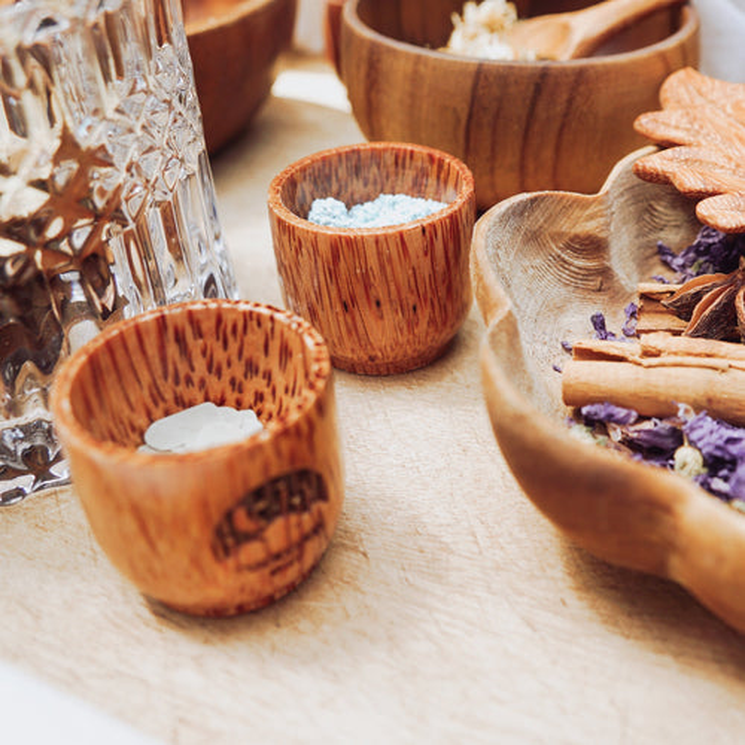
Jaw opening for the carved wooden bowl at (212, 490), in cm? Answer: I'd say 6.1cm.
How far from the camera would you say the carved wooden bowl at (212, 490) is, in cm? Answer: Its depth is about 24.1cm.
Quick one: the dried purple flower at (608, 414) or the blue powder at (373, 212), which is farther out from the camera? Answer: The more distant is the blue powder.
